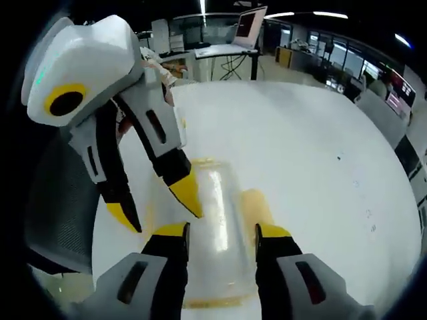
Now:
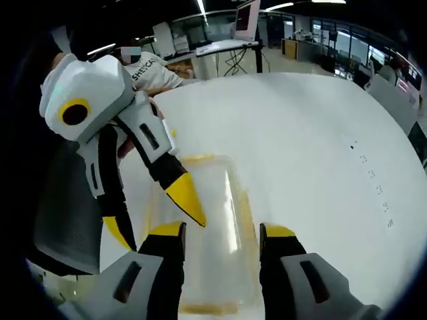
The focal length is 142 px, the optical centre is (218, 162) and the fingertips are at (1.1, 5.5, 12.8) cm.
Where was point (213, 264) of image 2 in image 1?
[210, 262]
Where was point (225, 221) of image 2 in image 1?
[222, 221]
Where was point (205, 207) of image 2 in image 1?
[203, 208]
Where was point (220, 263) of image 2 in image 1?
[216, 260]
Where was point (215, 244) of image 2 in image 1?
[212, 243]
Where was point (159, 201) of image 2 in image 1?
[161, 199]
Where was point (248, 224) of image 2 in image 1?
[244, 224]
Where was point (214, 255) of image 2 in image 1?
[211, 253]
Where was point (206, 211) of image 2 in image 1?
[203, 211]
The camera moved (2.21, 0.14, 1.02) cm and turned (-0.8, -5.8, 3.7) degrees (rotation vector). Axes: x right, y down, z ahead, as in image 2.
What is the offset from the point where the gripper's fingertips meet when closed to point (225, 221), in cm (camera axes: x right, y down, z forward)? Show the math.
Match in image 1: (222, 221)
Lens distortion: small
Without the rotation = (222, 221) rotated by (0.8, 5.8, -3.7) degrees = (240, 218)
Parallax in x = 240 − 225 = 15 px
Pixels from centre = 240 − 218 = 22 px
Depth = (focal length × move right − pixels from centre × move ahead) ÷ parallax = (142 × 2.21 − 22 × 1.02) ÷ 15 = (313.82 − 22.44) ÷ 15 = 291.38 ÷ 15 = 19.4 cm
Right of the camera ≈ 0.9 cm
Down from the camera ≈ 8.6 cm
Offset = (right, down, depth) − fingertips = (0.9, 8.6, 19.4) − (1.1, 5.5, 12.8) = (-0.2, 3.1, 6.6) cm
If I closed now, would that point be between the fingertips? no
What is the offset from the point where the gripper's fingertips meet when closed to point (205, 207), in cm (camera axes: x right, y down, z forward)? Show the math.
Match in image 1: (203, 208)
Lens distortion: small
Without the rotation = (203, 208) rotated by (0.8, 5.8, -3.7) degrees = (220, 206)
Parallax in x = 220 − 205 = 15 px
Pixels from centre = 220 − 218 = 2 px
Depth = (focal length × move right − pixels from centre × move ahead) ÷ parallax = (142 × 2.21 − 2 × 1.02) ÷ 15 = (313.82 − 2.04) ÷ 15 = 311.78 ÷ 15 = 20.8 cm
Right of the camera ≈ -2.0 cm
Down from the camera ≈ 7.0 cm
Offset = (right, down, depth) − fingertips = (-2.0, 7.0, 20.8) − (1.1, 5.5, 12.8) = (-3.1, 1.5, 8.0) cm
If I closed now, would that point be between the fingertips? no
